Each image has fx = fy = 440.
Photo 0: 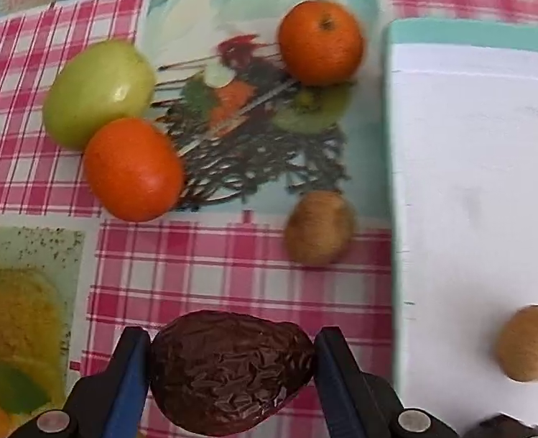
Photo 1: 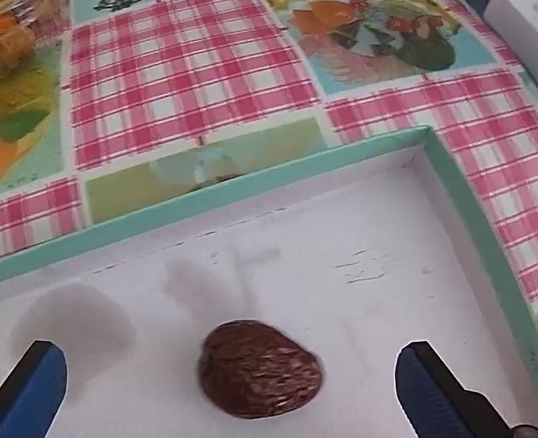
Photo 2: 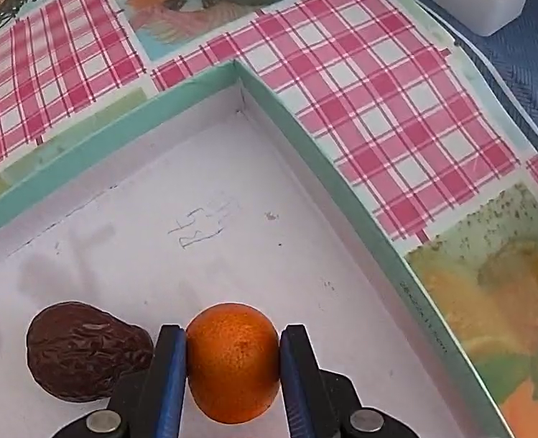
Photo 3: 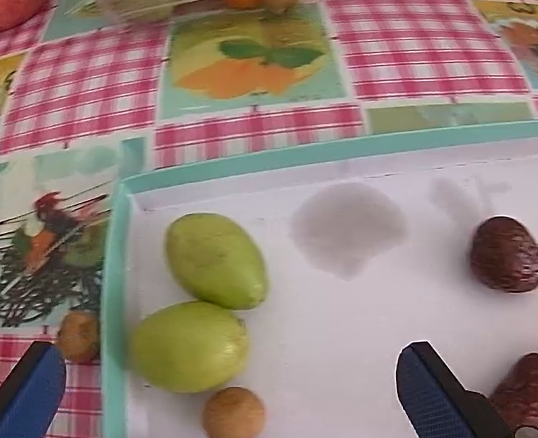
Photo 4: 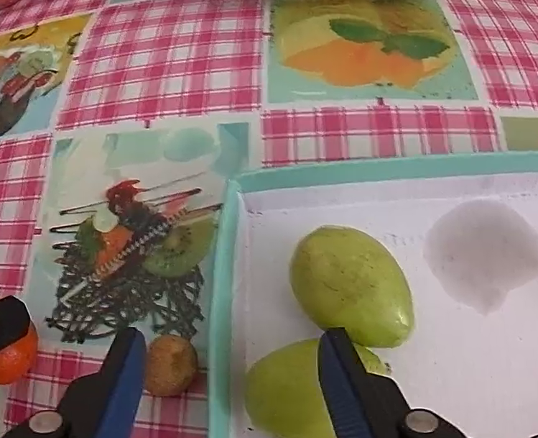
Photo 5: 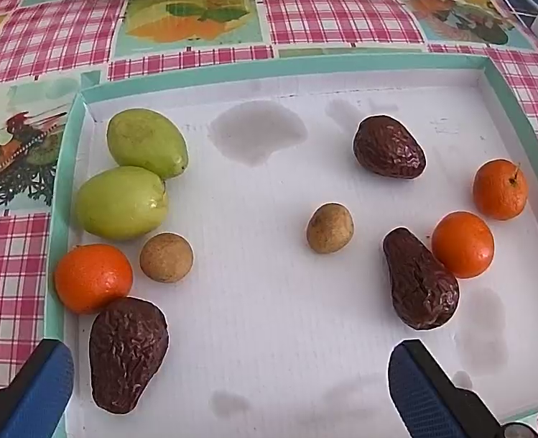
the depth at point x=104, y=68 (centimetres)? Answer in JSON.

{"estimate_cm": 30.6}

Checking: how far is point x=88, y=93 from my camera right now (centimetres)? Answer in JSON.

{"estimate_cm": 26.4}

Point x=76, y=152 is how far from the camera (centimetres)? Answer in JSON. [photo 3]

{"estimate_cm": 26.3}

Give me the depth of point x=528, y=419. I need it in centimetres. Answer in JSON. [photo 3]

{"estimate_cm": 14.6}

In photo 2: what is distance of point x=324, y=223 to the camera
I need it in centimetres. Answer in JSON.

{"estimate_cm": 16.6}

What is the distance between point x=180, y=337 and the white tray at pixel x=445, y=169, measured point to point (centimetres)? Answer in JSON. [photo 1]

{"estimate_cm": 13.2}

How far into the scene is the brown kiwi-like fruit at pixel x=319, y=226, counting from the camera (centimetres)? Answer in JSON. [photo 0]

{"estimate_cm": 14.4}

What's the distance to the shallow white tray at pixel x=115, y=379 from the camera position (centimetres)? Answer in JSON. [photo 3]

{"estimate_cm": 17.9}

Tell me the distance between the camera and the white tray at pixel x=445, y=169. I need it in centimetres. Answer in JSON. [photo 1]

{"estimate_cm": 17.8}

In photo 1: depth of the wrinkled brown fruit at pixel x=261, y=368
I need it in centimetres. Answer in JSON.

{"estimate_cm": 14.3}

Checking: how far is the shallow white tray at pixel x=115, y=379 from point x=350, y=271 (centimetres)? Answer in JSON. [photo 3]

{"estimate_cm": 12.3}

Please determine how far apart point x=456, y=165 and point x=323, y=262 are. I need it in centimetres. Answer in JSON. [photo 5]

{"estimate_cm": 11.6}

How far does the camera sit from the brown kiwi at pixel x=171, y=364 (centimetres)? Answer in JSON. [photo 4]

{"estimate_cm": 16.2}

